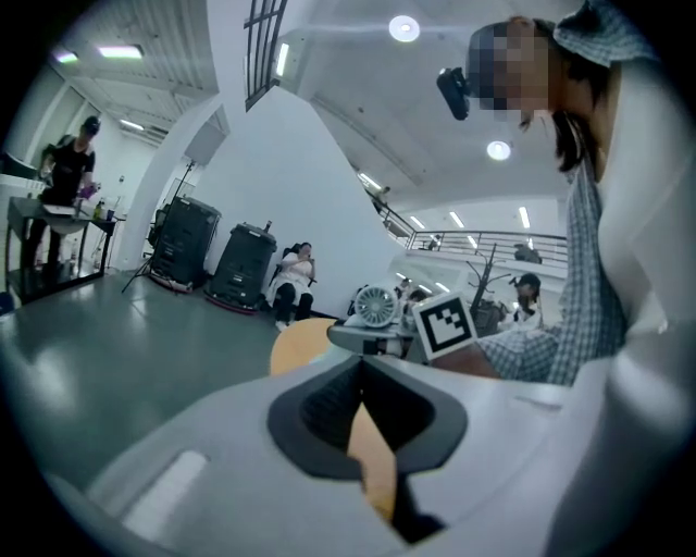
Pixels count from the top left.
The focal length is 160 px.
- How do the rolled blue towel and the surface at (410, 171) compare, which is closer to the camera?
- not in this picture
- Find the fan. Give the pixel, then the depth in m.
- (377, 306), 0.2 meters
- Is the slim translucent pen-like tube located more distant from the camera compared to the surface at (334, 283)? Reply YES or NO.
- not in the image
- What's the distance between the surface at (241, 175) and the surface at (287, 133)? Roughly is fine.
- 1.0 meters
